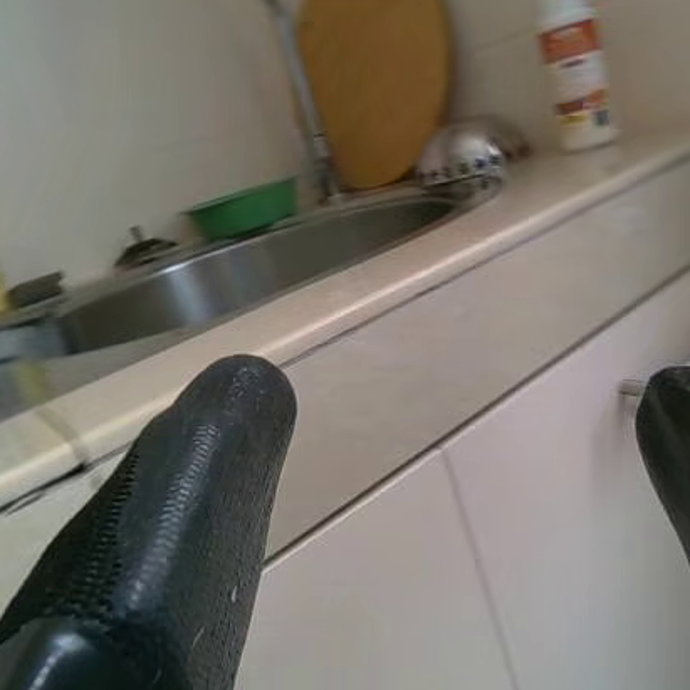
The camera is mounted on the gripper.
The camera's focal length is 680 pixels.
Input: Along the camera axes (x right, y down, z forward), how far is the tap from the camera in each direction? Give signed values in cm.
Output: -16.5, -34.7, 83.3
